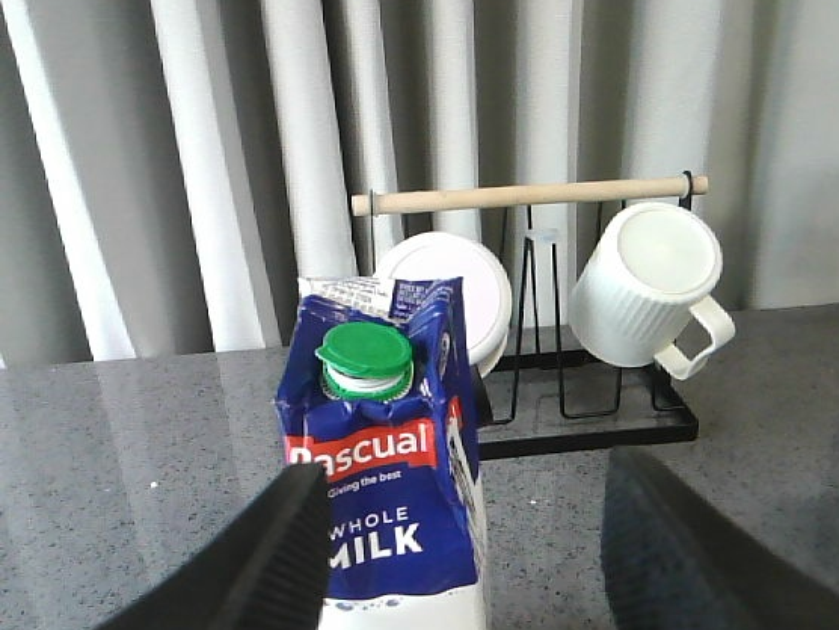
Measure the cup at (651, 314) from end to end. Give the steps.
True size ≈ 11.3 cm
Edges: (623, 366), (702, 222)
Size in pixels = √((702 - 623)² + (366 - 222)²) = 164 px
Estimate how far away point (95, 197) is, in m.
0.608
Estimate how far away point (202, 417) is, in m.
0.576
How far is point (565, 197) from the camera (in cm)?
49.8
